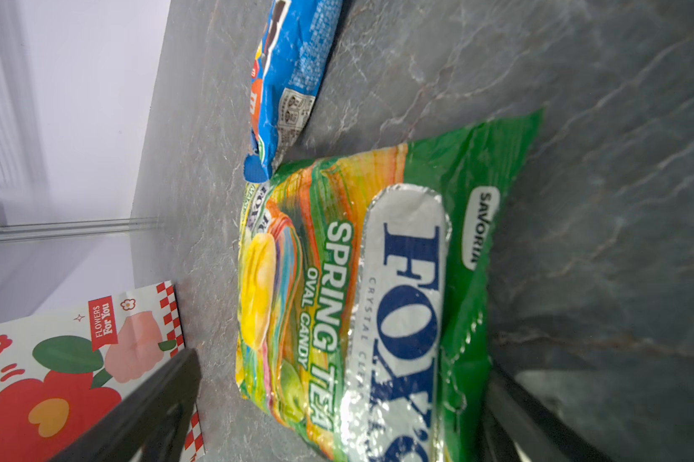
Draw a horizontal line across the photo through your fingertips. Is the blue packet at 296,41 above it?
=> Yes.
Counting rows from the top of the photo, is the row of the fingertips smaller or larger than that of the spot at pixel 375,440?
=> The row number is smaller for the fingertips.
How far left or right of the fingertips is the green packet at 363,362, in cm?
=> Close to 1.2 centimetres to the right.
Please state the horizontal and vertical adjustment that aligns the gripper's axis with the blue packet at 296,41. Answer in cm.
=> The alignment correction needed for the blue packet at 296,41 in the tool frame is 1.2 centimetres to the left and 9.2 centimetres up.
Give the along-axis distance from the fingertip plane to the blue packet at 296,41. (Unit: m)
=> 0.075 metres or so.
